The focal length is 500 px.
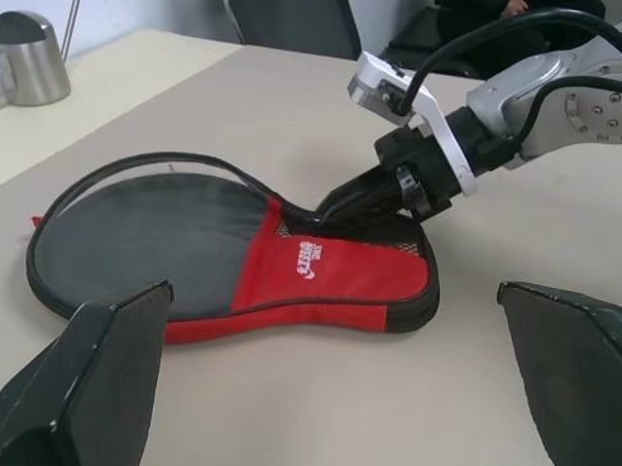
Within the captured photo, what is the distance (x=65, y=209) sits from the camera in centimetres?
39.3

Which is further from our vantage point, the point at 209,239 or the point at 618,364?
the point at 209,239

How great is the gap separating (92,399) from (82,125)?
1.933 feet

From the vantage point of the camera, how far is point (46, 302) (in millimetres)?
316

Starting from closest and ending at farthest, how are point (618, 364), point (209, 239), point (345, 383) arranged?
point (618, 364) < point (345, 383) < point (209, 239)

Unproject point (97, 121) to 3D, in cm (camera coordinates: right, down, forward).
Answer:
(-25.1, -13.2, 59.5)

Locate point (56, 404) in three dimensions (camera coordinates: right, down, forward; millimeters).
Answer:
(-31, 21, 59)

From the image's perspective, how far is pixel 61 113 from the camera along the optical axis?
2.021 ft

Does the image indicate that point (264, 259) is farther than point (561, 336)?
Yes

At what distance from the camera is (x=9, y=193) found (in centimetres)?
45.4

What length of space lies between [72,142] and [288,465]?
17.70 inches

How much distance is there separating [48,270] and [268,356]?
16.3cm

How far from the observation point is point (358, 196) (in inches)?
14.22

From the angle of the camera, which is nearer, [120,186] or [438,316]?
[438,316]

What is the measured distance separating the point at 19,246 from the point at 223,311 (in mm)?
196

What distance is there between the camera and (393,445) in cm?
25.0

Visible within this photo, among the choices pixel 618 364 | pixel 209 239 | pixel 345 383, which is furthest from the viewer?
pixel 209 239

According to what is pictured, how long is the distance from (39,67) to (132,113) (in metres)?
0.14

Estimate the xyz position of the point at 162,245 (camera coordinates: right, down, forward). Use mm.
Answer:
(-108, 9, 366)

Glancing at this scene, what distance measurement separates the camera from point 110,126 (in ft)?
1.89

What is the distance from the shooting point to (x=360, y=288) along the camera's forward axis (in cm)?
31.9

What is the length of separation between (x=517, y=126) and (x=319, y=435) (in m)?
0.23

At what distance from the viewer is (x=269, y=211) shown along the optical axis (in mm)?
393
